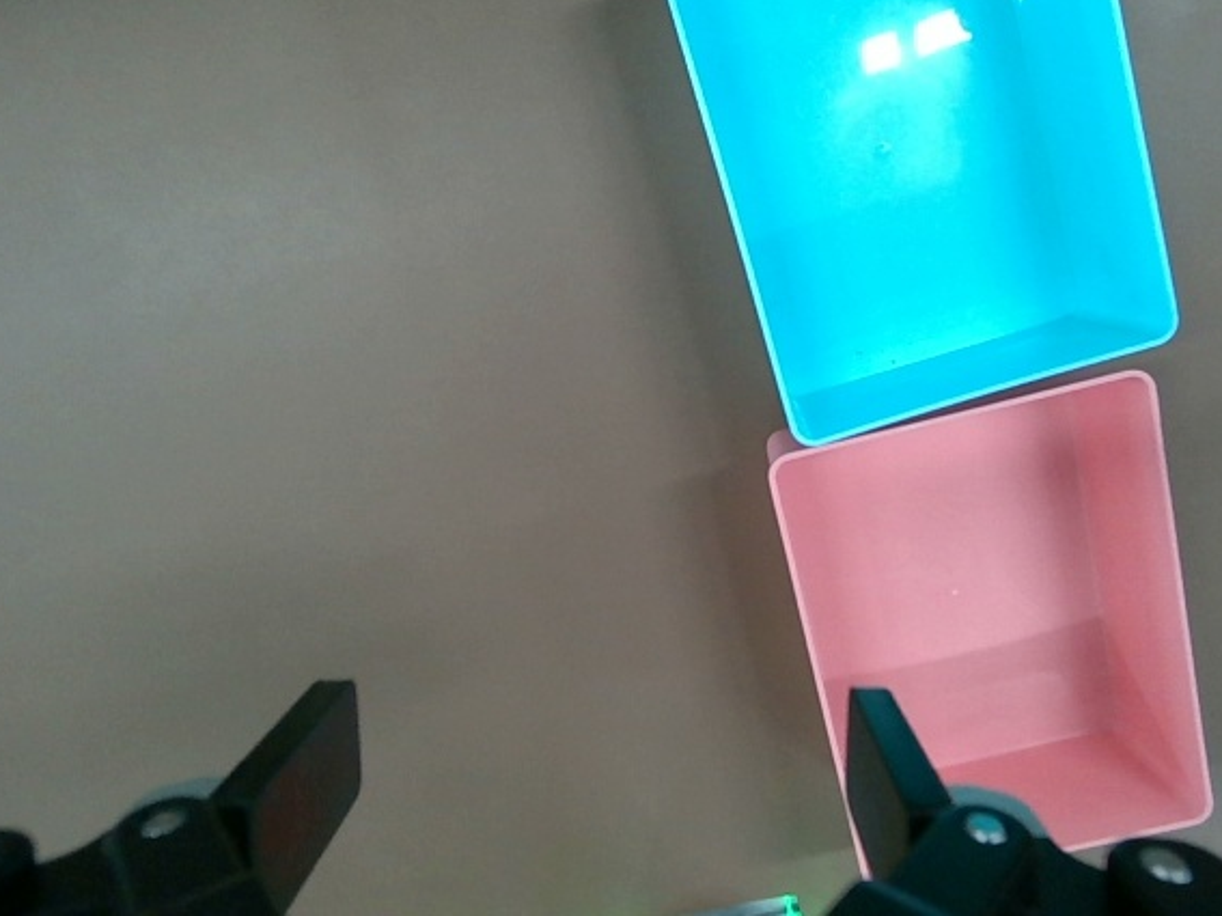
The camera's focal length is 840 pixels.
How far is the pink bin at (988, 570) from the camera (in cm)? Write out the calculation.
True span ≈ 25.4 cm
Edges: (813, 661), (1182, 596)
Apparent span = √((1182 - 813)² + (661 - 596)²) = 375 px
Depth = focal length × true span / apparent span = 840 × 25.4 / 375 = 56.9 cm
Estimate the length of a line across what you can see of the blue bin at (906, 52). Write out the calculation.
True span ≈ 25.0 cm
Edges: (721, 177), (1127, 61)
Apparent span = √((1127 - 721)² + (177 - 61)²) = 422 px
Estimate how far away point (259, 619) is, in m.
0.632
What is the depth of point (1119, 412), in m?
0.540
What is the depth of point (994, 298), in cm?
58.9
